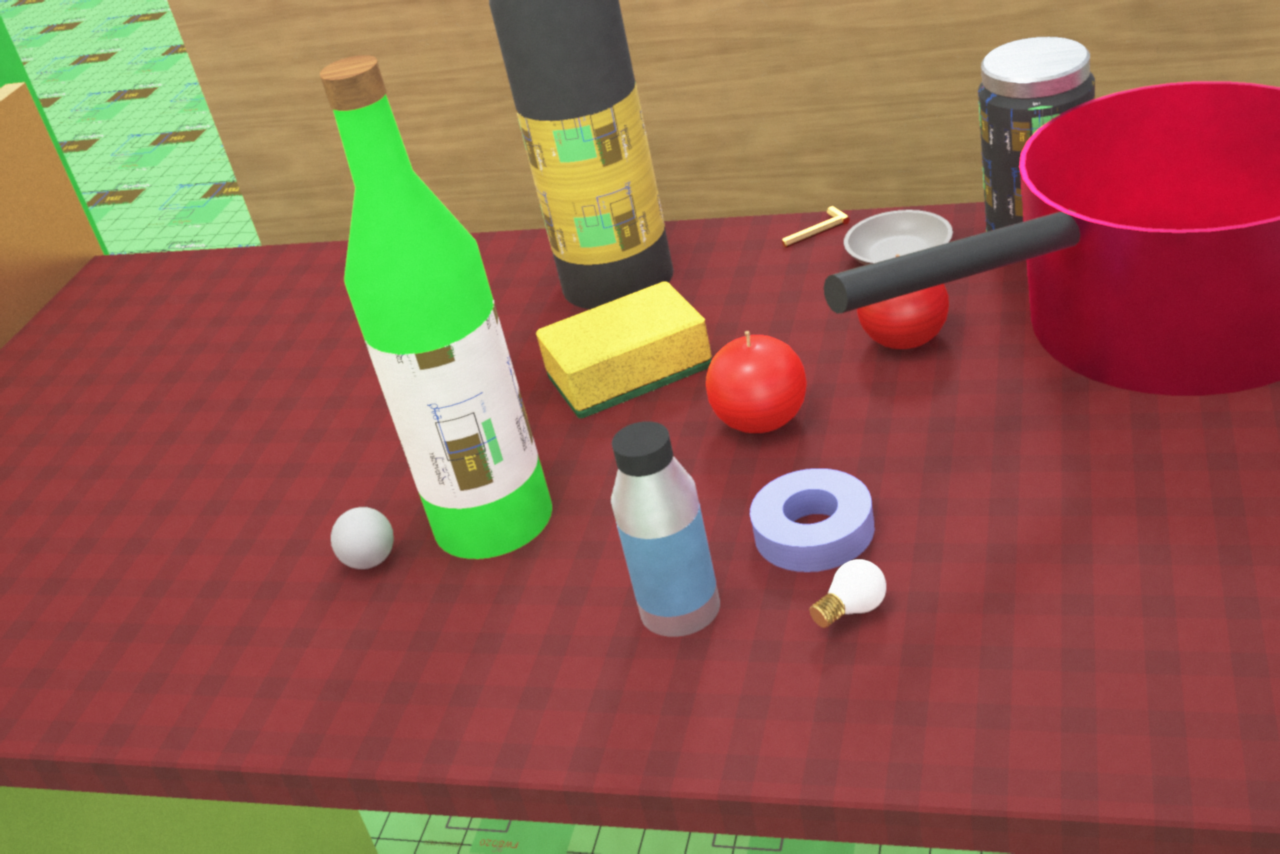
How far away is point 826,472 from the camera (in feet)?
2.81

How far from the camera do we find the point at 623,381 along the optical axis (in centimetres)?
98.2

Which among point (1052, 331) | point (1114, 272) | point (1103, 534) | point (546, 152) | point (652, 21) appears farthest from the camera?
point (652, 21)

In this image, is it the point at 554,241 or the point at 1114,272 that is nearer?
the point at 1114,272

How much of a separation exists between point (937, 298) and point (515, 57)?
329mm

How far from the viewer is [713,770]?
0.71 m

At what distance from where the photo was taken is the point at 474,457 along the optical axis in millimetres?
841

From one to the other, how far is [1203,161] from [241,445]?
2.286ft

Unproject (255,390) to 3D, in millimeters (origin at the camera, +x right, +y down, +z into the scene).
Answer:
(-290, -28, 1099)

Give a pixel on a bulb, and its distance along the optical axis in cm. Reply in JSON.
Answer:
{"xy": [850, 592], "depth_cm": 76.7}

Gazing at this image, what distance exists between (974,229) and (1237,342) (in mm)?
275

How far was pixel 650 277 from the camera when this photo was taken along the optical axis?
3.581 ft

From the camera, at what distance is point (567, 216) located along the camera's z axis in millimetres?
1056

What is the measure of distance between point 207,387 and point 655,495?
1.663 feet

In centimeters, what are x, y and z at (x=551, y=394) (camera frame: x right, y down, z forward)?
(-6.2, -2.3, 101.7)

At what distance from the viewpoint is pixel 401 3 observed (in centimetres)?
144.7

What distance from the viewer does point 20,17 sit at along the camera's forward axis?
5.51m

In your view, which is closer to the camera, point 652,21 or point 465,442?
point 465,442
